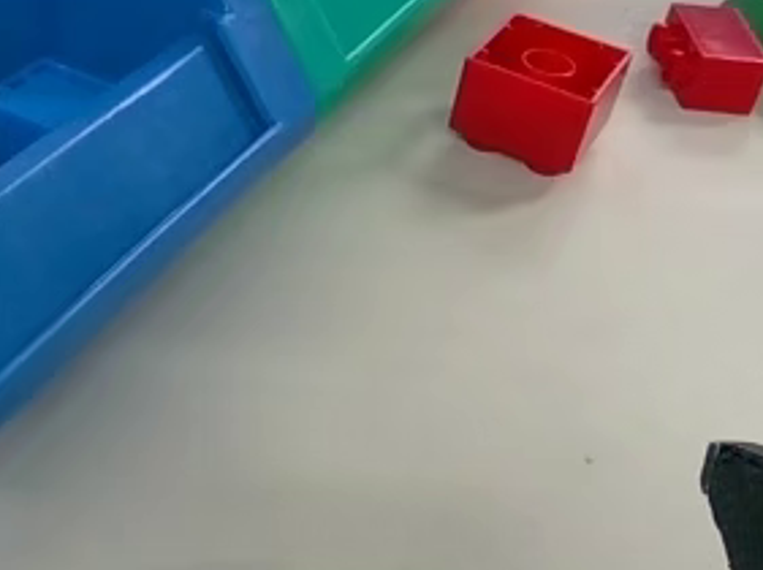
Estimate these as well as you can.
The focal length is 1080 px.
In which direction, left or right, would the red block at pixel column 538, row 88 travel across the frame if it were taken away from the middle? right
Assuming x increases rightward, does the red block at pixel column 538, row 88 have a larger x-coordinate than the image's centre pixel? yes
